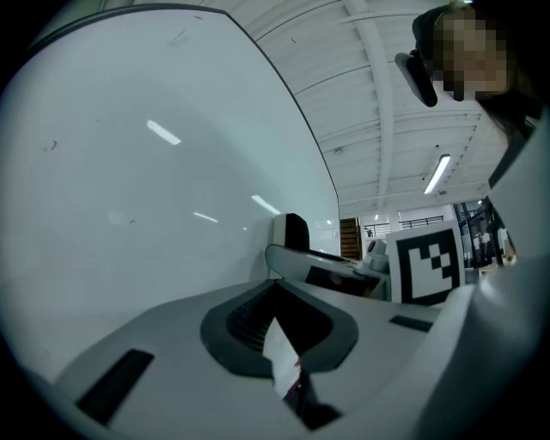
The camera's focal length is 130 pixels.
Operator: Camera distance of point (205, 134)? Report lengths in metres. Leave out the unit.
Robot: 0.100
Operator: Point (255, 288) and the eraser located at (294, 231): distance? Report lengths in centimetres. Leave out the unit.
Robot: 10.4
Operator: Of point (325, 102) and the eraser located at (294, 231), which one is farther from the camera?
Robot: point (325, 102)
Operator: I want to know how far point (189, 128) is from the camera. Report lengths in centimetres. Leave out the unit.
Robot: 8.6
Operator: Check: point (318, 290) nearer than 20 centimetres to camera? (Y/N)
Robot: Y
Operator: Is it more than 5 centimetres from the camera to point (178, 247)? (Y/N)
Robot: Y
